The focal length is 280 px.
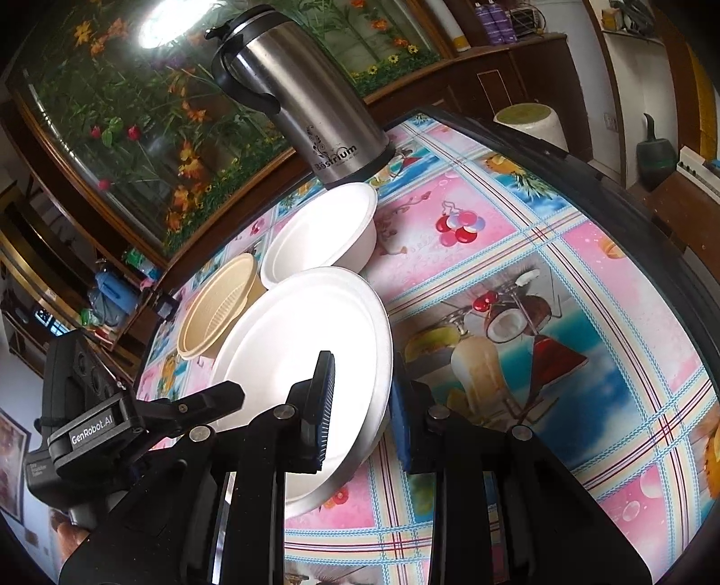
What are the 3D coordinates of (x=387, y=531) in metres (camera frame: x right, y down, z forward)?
(0.016, 0.124, 0.105)

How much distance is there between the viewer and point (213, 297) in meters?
0.341

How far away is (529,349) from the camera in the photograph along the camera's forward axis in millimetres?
125

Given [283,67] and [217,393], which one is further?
[283,67]

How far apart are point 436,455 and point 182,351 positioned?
29.4 cm

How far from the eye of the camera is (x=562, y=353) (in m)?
0.112

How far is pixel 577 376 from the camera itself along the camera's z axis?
3.95 inches

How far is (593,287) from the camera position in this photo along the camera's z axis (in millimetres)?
117

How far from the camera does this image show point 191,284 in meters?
0.587

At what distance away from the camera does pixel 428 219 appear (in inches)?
9.34

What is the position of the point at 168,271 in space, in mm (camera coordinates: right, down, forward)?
(-1053, -130, 1294)

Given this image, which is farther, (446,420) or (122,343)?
(122,343)

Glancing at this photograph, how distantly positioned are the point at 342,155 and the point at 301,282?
0.237 metres

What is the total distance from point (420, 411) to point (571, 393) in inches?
3.40

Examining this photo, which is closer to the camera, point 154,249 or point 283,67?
point 283,67

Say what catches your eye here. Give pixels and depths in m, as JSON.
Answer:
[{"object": "white foam bowl", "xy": [324, 234], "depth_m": 0.292}, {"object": "white foam plate", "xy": [296, 351], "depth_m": 0.189}, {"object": "table", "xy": [562, 279], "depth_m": 0.133}, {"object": "beige ribbed bowl", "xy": [221, 306], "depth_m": 0.346}, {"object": "steel thermos jug", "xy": [306, 104], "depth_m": 0.284}]

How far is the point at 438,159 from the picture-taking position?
11.56 inches

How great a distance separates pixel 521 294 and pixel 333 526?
178 millimetres
